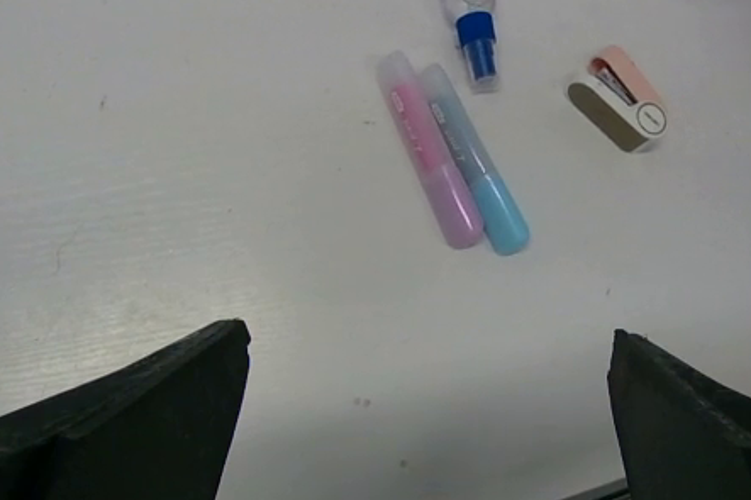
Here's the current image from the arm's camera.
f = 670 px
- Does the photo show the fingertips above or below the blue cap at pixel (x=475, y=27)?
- Below
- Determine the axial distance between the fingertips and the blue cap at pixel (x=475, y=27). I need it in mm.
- About 276 mm
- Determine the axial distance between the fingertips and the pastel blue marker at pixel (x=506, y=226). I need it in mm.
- About 179 mm
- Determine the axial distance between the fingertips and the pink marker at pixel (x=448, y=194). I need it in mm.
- About 189 mm
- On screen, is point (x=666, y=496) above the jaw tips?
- No
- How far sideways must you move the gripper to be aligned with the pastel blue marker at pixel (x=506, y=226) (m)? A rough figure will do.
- Right by 0.04 m
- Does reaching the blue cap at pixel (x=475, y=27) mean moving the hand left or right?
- Right
